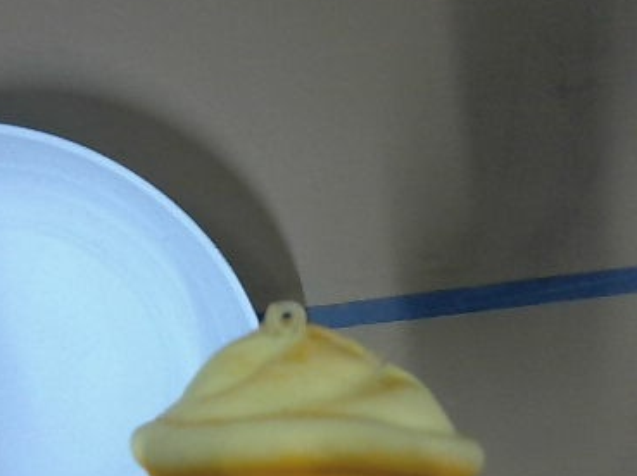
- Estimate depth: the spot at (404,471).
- 4.7 inches.
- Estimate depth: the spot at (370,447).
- 4.6 inches.
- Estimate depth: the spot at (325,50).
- 10.6 inches.
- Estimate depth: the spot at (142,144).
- 11.0 inches.
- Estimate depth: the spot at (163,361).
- 11.8 inches.
